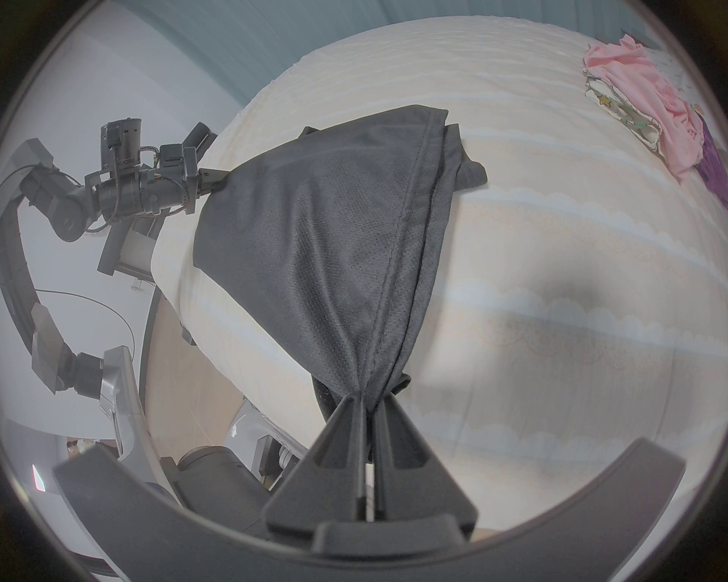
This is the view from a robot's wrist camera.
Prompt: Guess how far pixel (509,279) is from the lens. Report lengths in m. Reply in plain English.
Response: Pixel (509,279) sits 0.098 metres from the camera.

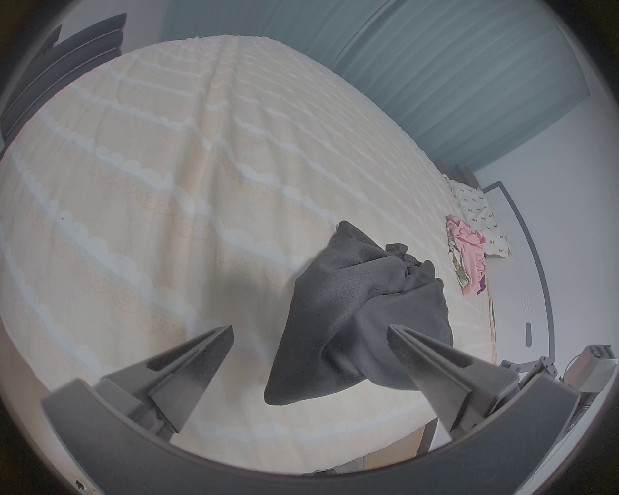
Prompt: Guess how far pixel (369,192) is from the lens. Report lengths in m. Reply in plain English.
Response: Pixel (369,192) sits 0.283 metres from the camera.

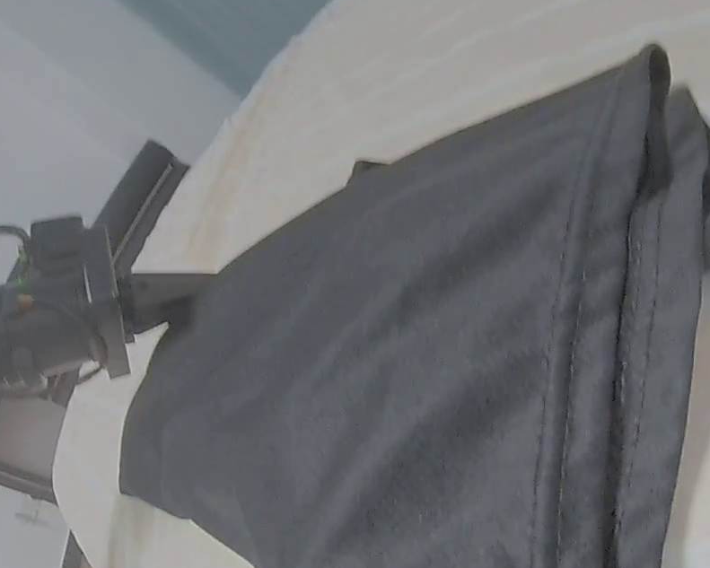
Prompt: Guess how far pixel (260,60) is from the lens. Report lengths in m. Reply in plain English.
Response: Pixel (260,60) sits 2.211 metres from the camera.

